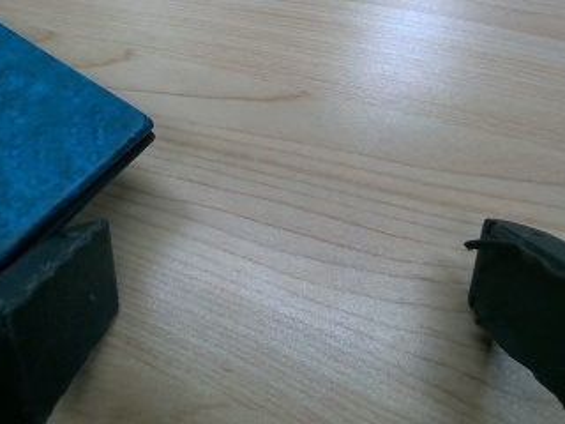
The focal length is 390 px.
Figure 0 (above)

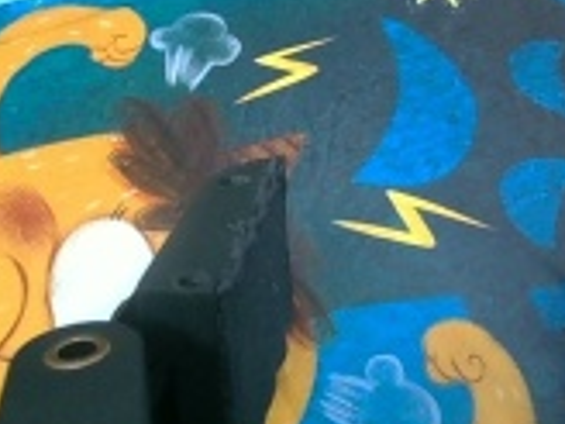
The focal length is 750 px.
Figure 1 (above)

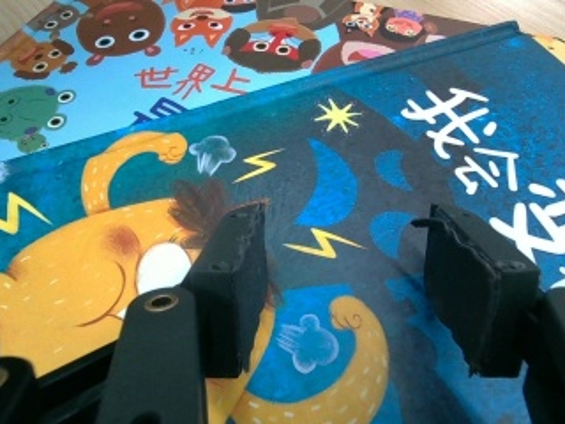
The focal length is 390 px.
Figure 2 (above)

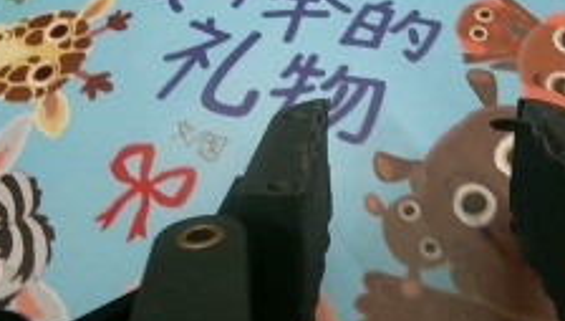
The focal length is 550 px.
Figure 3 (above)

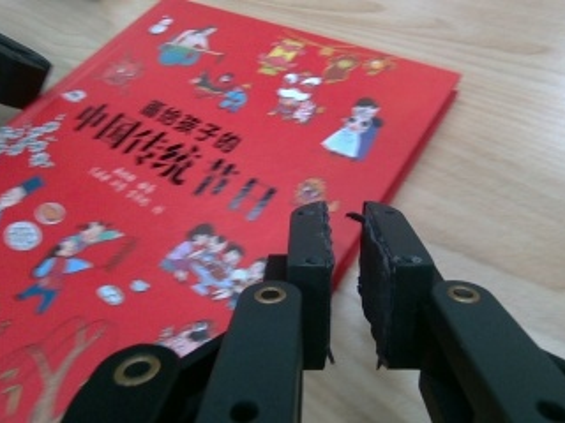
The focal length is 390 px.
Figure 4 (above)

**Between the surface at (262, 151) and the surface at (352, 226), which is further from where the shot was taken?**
The surface at (262, 151), it's more distant.

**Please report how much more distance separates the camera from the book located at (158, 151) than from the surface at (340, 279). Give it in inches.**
Something like 2.0 inches.

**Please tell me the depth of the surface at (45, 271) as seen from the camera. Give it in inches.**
It's roughly 5.5 inches from the lens.

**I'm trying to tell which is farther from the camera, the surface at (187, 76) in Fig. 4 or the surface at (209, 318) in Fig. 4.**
The more distant is the surface at (187, 76) in Fig. 4.

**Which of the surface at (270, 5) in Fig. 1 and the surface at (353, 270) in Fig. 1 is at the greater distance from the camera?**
The surface at (270, 5) in Fig. 1 is farther.

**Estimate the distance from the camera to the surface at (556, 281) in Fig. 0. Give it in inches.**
2.7 inches.

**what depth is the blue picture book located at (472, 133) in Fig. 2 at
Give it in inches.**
The blue picture book located at (472, 133) in Fig. 2 sits about 5.2 inches away.

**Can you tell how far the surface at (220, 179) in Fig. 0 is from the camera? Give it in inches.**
Roughly 4.4 inches from the viewpoint.

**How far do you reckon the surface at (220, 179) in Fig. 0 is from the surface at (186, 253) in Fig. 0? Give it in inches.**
1.0 inches or so.

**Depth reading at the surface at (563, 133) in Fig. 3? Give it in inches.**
3.0 inches, roughly.

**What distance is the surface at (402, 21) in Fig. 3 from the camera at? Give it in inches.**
Depth: 5.6 inches.

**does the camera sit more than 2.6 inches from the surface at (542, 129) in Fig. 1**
yes

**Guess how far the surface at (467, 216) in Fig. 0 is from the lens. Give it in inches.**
Looks like 4.4 inches.

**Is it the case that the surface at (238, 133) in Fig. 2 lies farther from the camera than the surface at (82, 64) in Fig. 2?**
no

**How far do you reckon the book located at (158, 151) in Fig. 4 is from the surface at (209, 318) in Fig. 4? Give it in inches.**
It's about 3.1 inches.

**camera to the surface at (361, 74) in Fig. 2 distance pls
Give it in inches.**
6.0 inches from the camera.

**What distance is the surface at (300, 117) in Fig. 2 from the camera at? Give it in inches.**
5.6 inches.

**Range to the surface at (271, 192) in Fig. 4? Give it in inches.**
Close to 5.5 inches.

